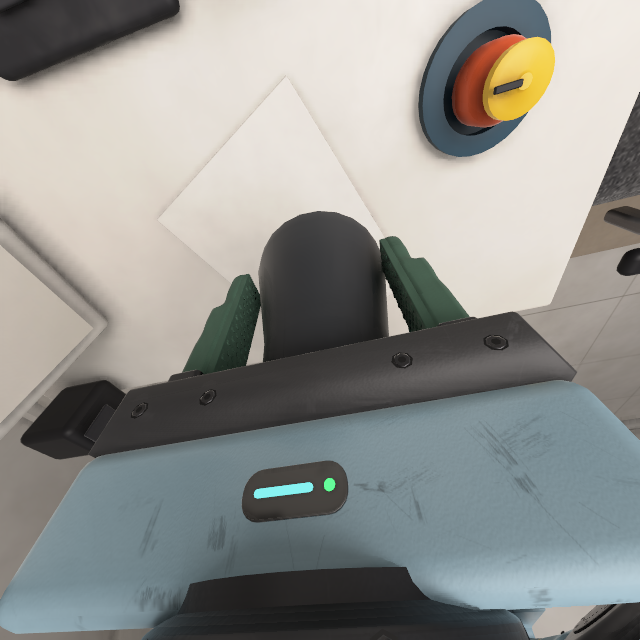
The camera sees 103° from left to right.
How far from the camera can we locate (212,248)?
13.63 inches

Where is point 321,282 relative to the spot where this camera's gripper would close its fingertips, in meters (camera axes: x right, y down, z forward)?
(0.003, 0.012, -0.040)

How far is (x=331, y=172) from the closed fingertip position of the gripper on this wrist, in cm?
20.1

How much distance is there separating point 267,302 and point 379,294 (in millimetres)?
55

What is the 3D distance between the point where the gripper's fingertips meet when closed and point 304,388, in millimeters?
100

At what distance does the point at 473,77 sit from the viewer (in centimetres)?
21.5

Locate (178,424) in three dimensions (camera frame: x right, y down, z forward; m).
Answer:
(-0.035, 0.026, 0.062)

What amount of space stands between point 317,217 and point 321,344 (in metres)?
0.087

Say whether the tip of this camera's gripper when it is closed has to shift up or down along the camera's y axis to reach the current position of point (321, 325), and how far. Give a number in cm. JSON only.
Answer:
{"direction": "down", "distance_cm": 3.1}

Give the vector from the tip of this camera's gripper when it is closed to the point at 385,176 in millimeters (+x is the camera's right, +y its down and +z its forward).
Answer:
(80, -141, 150)

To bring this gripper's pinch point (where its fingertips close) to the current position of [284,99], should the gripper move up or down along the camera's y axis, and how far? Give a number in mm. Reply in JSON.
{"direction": "up", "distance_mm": 189}

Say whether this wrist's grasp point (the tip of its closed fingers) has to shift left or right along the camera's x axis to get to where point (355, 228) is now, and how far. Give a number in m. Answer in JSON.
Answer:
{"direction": "right", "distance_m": 0.022}

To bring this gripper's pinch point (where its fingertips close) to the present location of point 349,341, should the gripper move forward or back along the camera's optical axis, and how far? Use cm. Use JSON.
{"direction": "back", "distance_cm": 6.1}

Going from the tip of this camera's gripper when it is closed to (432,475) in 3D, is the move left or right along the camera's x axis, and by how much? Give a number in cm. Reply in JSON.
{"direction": "right", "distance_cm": 2.0}

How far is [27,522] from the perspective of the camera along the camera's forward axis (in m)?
1.786

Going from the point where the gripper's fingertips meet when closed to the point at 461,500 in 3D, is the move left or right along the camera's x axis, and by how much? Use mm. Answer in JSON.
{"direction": "right", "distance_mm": 23}

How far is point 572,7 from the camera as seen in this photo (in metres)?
0.220

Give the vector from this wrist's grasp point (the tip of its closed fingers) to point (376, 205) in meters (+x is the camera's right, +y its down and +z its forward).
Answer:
(0.074, -0.116, 0.170)

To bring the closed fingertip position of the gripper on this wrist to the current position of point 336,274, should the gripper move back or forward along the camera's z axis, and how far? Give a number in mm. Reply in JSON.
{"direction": "back", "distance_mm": 36}

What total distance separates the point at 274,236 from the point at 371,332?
90mm
